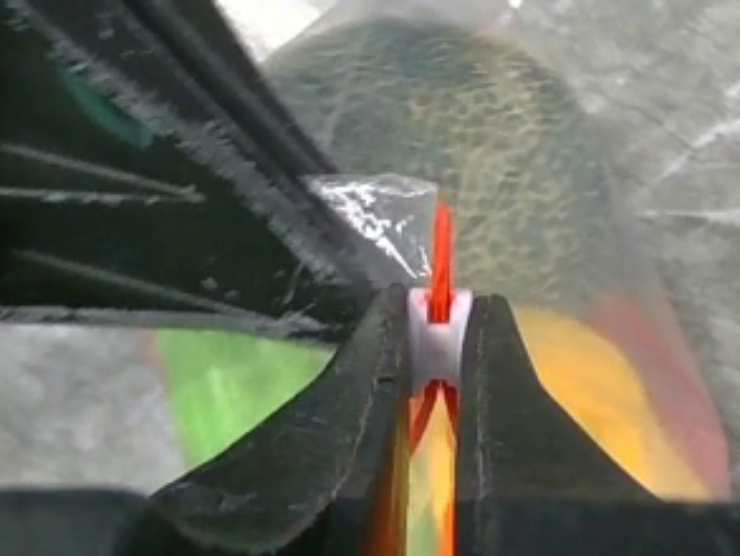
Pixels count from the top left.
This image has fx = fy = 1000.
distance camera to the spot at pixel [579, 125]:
37 cm
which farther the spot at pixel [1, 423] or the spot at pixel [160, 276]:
the spot at pixel [1, 423]
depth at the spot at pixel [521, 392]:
10 cm
